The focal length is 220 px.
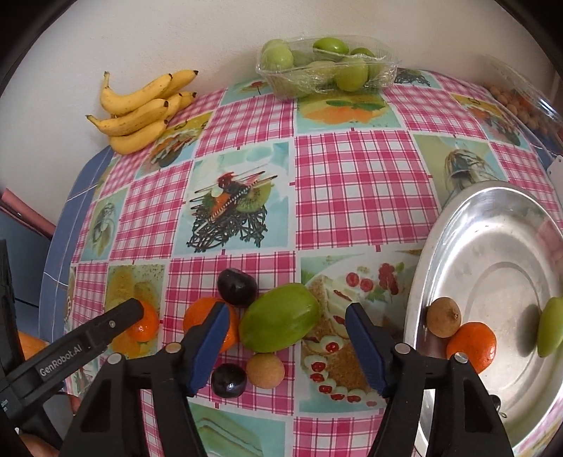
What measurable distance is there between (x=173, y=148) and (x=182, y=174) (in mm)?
71

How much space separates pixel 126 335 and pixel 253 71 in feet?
1.438

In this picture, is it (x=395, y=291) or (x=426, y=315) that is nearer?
(x=426, y=315)

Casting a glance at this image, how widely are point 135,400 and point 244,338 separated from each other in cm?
8.0

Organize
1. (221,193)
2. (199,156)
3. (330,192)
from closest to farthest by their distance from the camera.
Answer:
1. (330,192)
2. (221,193)
3. (199,156)

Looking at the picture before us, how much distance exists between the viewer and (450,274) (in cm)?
12.5

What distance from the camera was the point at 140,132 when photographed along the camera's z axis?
0.271 m

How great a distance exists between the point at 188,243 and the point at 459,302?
236mm

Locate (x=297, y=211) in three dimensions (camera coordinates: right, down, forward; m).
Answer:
(0.010, -0.029, 0.175)

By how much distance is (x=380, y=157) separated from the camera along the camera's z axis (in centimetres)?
17.4

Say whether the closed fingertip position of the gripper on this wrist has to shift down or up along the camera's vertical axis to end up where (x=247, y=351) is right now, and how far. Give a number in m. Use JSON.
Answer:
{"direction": "down", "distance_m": 0.040}

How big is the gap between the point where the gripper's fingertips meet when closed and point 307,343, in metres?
0.034

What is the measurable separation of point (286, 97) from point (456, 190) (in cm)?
22.8

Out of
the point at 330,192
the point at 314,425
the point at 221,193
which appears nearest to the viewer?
the point at 314,425

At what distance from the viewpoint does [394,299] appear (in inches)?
5.27

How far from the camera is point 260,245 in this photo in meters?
0.172

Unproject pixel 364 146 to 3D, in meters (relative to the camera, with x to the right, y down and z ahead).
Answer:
(0.076, -0.098, 0.183)

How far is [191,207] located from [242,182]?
60 millimetres

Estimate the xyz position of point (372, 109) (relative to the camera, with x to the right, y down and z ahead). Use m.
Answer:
(0.101, -0.161, 0.199)

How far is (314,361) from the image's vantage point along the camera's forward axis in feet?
0.434

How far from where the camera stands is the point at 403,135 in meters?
0.177

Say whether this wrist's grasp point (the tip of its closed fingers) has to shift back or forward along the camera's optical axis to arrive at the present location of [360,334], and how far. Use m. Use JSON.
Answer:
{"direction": "back", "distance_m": 0.038}

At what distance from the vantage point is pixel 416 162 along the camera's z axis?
6.49 inches

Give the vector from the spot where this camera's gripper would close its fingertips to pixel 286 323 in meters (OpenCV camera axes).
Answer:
(-0.001, 0.006, -0.012)

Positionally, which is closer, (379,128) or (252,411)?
(252,411)

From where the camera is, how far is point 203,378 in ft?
0.233
